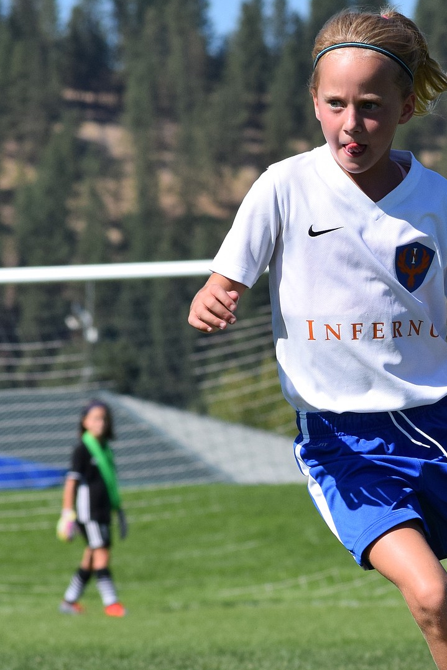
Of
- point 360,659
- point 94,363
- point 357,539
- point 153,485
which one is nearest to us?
point 357,539

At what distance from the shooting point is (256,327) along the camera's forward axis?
52.1ft

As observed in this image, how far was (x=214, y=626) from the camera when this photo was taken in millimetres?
9866

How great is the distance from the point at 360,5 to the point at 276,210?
0.74 metres

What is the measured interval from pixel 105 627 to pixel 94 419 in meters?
2.26

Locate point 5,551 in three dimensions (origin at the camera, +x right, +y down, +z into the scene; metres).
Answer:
(-3.53, 3.51, 20.04)

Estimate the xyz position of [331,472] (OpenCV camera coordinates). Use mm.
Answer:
(297, 380, 3385)

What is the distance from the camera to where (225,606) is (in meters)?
12.8

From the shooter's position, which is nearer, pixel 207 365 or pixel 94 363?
pixel 207 365

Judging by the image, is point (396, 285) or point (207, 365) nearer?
point (396, 285)

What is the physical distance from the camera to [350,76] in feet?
11.0

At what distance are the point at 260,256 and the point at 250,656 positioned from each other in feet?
14.2

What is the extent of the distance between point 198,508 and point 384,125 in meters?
18.1

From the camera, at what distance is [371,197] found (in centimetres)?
348

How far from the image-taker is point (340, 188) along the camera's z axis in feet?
11.3

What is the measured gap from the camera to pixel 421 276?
346 centimetres

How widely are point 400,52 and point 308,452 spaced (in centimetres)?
115

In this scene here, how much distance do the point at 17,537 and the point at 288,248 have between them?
19115mm

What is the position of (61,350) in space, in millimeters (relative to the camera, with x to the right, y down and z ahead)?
(-3827, 361, 29219)

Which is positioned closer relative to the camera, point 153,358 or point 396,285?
point 396,285

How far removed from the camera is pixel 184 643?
817cm

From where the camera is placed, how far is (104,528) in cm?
1122

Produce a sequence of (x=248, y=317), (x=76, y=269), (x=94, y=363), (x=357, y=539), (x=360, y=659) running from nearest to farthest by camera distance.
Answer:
(x=357, y=539), (x=360, y=659), (x=76, y=269), (x=248, y=317), (x=94, y=363)
